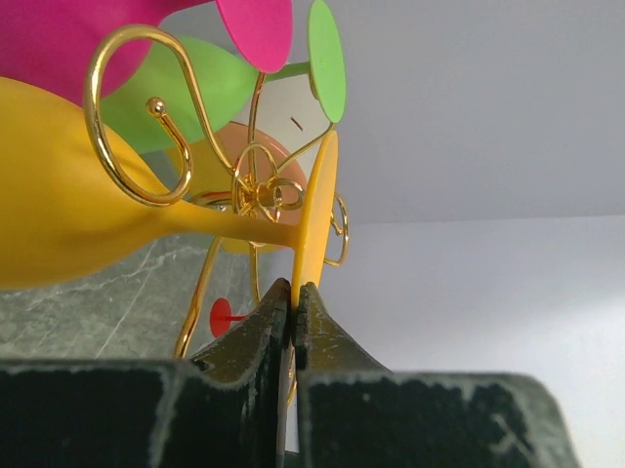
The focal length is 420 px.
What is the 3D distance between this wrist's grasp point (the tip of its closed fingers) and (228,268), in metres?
0.692

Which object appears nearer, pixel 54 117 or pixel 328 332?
pixel 328 332

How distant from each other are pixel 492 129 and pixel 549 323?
0.408 meters

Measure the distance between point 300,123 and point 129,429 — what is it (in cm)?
51.4

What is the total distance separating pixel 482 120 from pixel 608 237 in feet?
1.394

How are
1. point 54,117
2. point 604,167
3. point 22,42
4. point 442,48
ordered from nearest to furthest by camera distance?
point 54,117 < point 22,42 < point 442,48 < point 604,167

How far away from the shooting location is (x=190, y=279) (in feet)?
2.308

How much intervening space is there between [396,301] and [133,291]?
1.843 ft

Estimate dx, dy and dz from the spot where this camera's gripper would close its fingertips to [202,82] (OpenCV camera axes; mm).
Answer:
(-67, -119, 130)

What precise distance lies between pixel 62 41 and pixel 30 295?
33.9 cm

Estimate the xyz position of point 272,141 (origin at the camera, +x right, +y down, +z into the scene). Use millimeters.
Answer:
(-44, -102, 466)

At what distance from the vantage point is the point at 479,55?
56.9 cm

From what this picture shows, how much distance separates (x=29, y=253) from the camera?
0.134m

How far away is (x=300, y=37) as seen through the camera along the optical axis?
1.886 feet

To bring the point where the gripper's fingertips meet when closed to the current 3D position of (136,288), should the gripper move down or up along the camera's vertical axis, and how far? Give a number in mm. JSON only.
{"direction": "down", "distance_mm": 57}

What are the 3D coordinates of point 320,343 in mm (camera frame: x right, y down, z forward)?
(2, 23, 88)

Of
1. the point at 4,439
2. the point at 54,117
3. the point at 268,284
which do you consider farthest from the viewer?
the point at 268,284

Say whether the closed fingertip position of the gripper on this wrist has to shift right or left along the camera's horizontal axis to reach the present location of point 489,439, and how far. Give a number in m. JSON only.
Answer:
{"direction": "right", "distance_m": 0.018}

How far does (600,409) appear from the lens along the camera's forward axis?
735 mm

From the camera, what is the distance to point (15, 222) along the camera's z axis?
0.128m

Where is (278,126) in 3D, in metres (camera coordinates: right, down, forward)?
(-0.039, -0.124, 0.488)

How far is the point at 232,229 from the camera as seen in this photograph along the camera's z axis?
0.145 meters

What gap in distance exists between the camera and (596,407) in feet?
2.423

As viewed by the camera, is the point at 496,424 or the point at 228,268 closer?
the point at 496,424

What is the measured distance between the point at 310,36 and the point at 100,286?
425 millimetres

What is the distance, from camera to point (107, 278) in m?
0.535

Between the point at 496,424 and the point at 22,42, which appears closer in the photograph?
the point at 496,424
